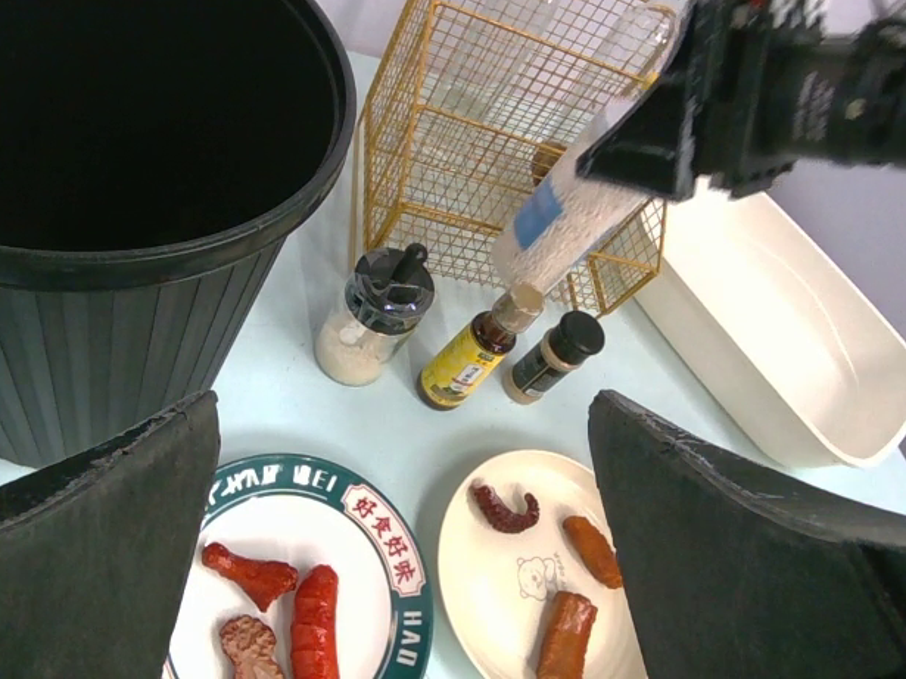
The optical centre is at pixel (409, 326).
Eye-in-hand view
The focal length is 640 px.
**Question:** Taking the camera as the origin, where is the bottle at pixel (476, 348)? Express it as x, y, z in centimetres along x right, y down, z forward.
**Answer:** (5.0, 1.6, 47.2)

